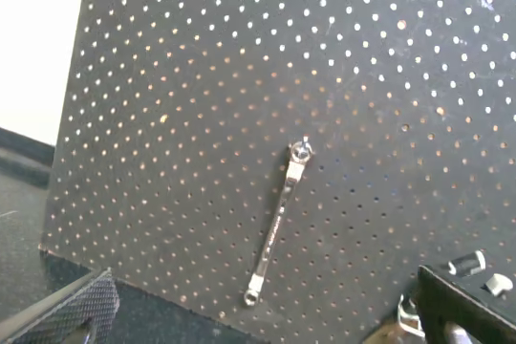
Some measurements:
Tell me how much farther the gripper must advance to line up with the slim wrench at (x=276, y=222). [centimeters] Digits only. 21.2
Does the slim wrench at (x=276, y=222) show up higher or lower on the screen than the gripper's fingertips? higher
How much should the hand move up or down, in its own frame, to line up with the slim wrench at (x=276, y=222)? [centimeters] 12.7 down
